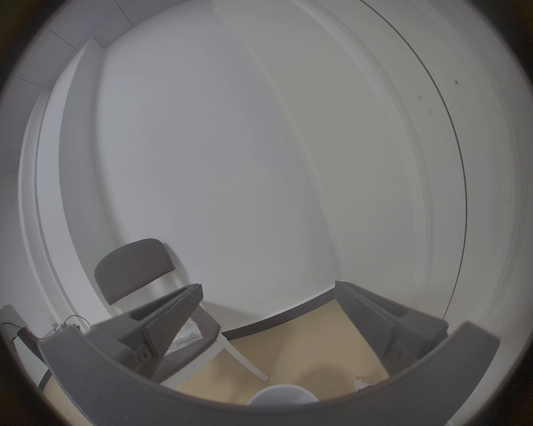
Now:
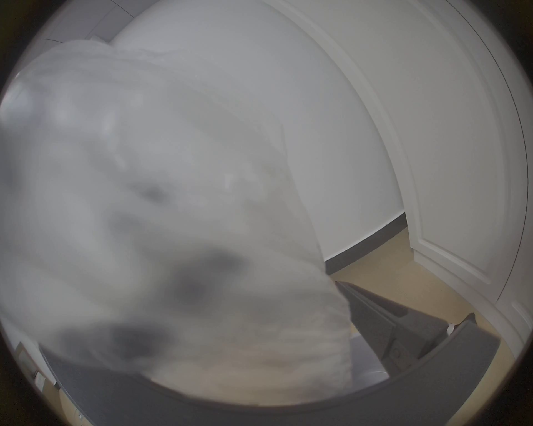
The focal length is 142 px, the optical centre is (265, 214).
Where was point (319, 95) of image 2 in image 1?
[289, 174]
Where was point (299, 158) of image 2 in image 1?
[262, 235]
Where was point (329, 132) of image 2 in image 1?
[292, 213]
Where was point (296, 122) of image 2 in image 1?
[263, 202]
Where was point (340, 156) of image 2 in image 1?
[299, 234]
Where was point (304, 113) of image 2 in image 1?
[272, 193]
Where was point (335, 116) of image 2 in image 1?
[300, 197]
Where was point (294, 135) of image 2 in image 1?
[260, 214]
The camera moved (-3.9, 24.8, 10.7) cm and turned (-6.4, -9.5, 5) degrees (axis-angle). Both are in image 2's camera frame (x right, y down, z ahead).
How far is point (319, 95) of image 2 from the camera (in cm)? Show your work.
Match in image 1: (289, 174)
Lens distortion: too large to triangulate
Depth by eye ≈ 47.7 cm
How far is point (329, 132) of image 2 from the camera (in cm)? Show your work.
Match in image 1: (292, 213)
Lens distortion: too large to triangulate
Depth by eye ≈ 51.5 cm
